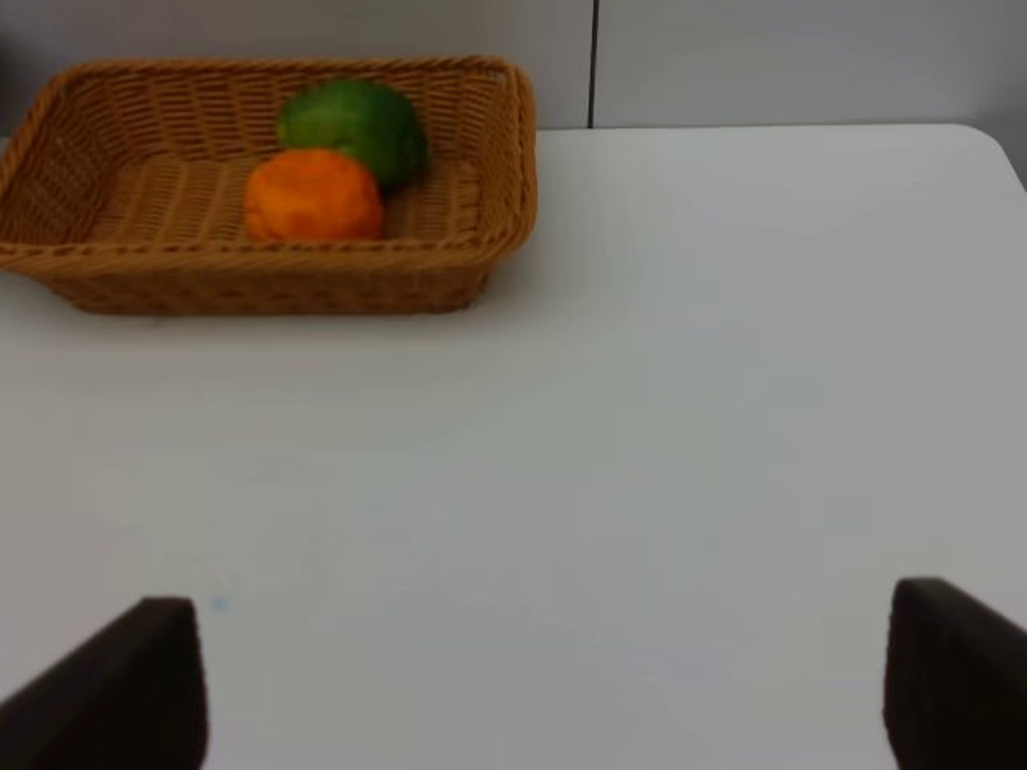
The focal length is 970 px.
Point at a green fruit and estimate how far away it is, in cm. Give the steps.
Location: (358, 129)
Opposite edges: (290, 97), (427, 156)
Apparent size = √((427 − 290)² + (156 − 97)²) = 149 px
Real size ≈ 9.0 cm
Distance from the camera = focal length × real size / apparent size = 970 × 9.0 / 149 = 58.6 cm
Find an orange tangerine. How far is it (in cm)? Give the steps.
Location: (315, 193)
Opposite edges: (244, 196), (381, 196)
Apparent size = 381 − 244 = 137 px
Real size ≈ 7.7 cm
Distance from the camera = focal length × real size / apparent size = 970 × 7.7 / 137 = 54.5 cm
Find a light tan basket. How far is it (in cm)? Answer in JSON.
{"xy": [273, 281], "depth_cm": 52.3}
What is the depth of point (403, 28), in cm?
63.7
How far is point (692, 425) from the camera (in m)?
0.505
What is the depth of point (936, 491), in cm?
47.8
